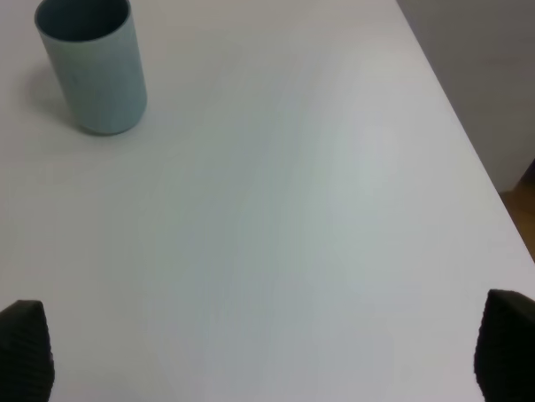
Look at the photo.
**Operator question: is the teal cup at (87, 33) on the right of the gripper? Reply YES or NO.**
NO.

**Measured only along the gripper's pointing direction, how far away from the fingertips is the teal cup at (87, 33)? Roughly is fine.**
37 cm.

